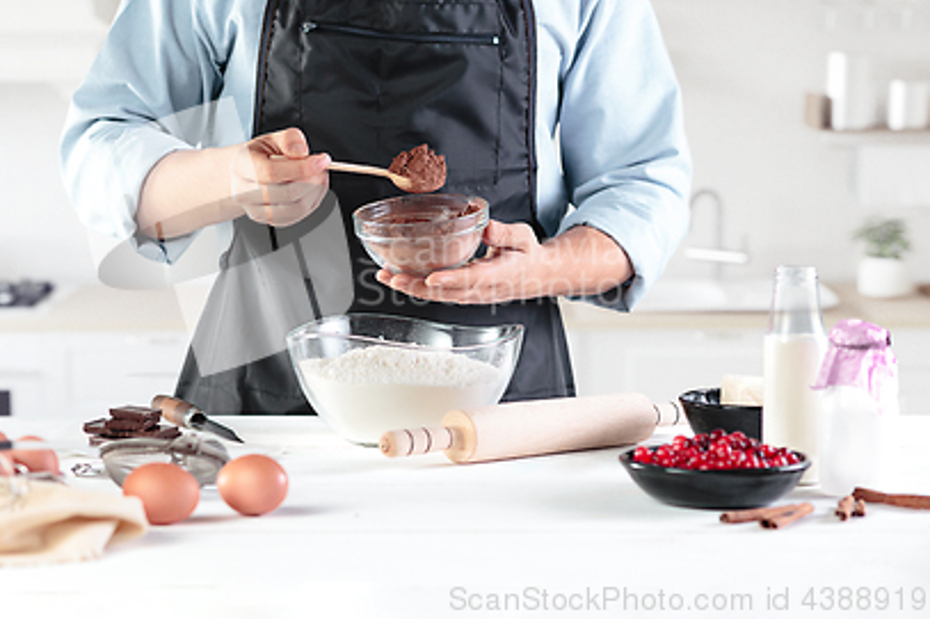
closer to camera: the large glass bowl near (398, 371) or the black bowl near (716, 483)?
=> Looks like the black bowl.
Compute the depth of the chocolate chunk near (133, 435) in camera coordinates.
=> Approximately 1.66 meters.
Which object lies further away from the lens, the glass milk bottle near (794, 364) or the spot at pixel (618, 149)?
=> I'd go with the spot at pixel (618, 149).
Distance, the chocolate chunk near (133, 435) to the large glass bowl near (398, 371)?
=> About 0.26 meters, straight-line.
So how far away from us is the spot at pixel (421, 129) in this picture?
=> The camera is 1.96 meters from the spot at pixel (421, 129).
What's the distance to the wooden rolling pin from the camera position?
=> The wooden rolling pin sits about 1.64 meters away.
